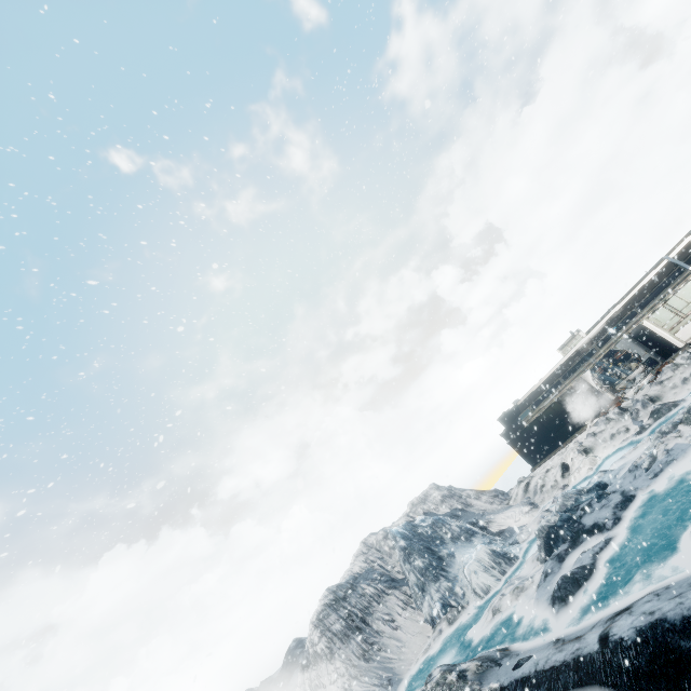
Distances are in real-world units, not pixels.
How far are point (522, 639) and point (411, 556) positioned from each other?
470 inches

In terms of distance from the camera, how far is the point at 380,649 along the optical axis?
19047 mm

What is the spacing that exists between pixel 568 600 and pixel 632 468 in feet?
25.1

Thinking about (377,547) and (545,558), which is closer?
(545,558)

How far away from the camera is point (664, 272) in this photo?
963 inches

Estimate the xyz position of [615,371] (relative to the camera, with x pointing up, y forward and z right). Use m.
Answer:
(-2.45, 32.03, 25.07)

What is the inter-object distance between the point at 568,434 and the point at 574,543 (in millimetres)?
16320

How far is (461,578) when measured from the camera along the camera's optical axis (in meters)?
20.0

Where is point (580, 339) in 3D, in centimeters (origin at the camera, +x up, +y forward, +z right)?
(54, 3120, 2121)

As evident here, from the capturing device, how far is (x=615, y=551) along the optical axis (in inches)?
465

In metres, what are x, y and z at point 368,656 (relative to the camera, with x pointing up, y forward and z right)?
(-16.82, 18.66, 1.25)

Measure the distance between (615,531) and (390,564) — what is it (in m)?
17.3

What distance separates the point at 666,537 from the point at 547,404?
19.6 meters

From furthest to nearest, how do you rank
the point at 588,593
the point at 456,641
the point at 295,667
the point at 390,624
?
1. the point at 295,667
2. the point at 390,624
3. the point at 456,641
4. the point at 588,593

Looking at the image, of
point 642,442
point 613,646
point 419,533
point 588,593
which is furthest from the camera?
point 419,533

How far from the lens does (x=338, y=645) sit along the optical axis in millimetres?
19344

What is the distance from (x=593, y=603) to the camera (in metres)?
10.6

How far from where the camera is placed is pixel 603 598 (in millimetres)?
10453

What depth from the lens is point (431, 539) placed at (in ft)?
79.9

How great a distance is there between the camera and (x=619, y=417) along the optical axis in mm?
22188

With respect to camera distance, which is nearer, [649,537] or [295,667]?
[649,537]

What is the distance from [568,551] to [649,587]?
5.28 m

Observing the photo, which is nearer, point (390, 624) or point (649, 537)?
point (649, 537)
